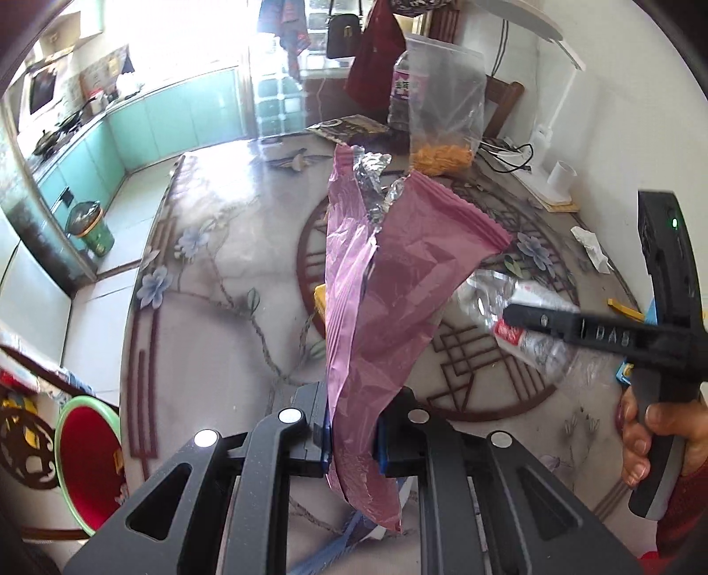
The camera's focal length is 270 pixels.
- 3D distance between the spot at (x=253, y=395) and the spot at (x=230, y=125) (cm): 249.2
- camera-to-spot at (x=315, y=149) distance (cm): 48.4
- the spot at (x=567, y=220) distance from lens (cm): 45.4
